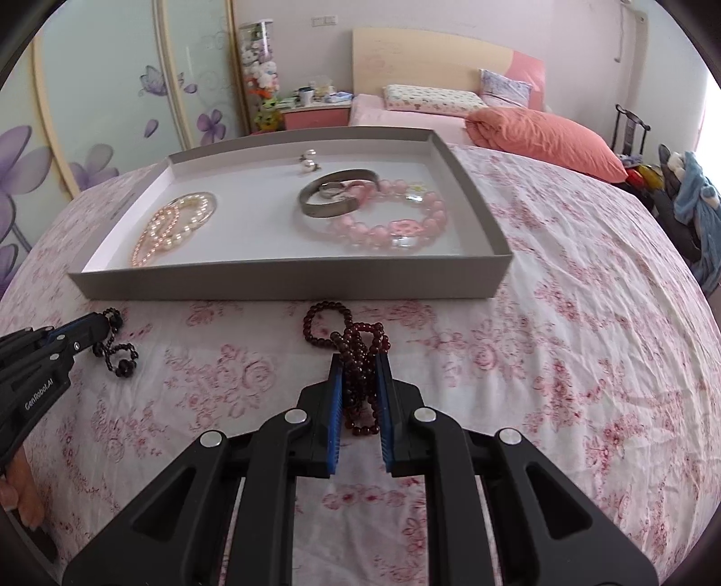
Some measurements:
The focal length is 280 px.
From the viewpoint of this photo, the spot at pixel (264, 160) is 27cm away.
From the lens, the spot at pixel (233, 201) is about 22cm away.
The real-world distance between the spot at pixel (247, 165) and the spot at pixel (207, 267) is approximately 20cm.
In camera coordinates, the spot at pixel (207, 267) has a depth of 13cm.
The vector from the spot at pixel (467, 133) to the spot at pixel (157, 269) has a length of 145cm.
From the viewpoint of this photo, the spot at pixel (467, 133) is 115cm away.
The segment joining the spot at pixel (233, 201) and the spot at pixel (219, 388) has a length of 17cm.
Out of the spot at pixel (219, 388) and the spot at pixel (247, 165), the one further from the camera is the spot at pixel (247, 165).
